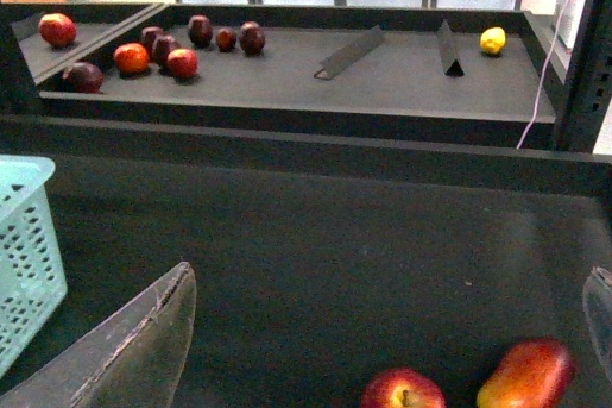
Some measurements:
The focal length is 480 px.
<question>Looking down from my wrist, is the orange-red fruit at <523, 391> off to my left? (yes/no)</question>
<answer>No</answer>
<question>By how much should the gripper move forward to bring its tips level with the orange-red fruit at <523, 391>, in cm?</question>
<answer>Approximately 20.8 centimeters</answer>
